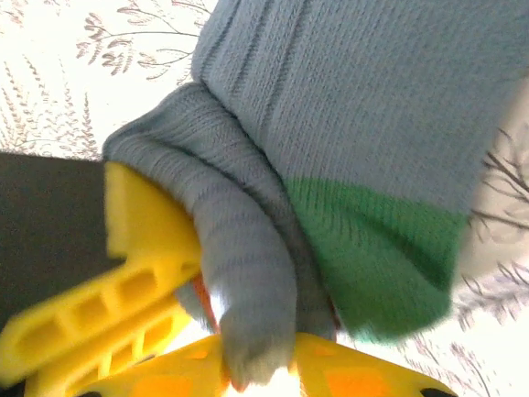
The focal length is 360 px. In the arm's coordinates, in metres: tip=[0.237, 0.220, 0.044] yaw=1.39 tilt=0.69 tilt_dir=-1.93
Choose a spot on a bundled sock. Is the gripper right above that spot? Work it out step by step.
Bundled sock: pixel (321, 145)
Spot straight below the gripper: (258, 350)
Offset right in the image ≈ 0.002 m
Offset up in the image ≈ 0.050 m
Image right, in the arm's axes = (cos(yaw), sin(yaw)) = (cos(1.39), sin(1.39)) = (0.180, 0.984)
Image up, in the arm's axes = (-sin(yaw), cos(yaw)) = (-0.984, 0.180)
Move = offset right × image right + offset up × image up = 0.002 × (0.180, 0.984) + 0.050 × (-0.984, 0.180) = (-0.049, 0.011) m
Goal = tip + move = (0.237, 0.220) + (-0.049, 0.011) = (0.188, 0.231) m
Distance to move = √((-0.049)² + 0.011²) = 0.050 m
Lined up (within 0.02 m)? 0.050 ≥ 0.02, so no
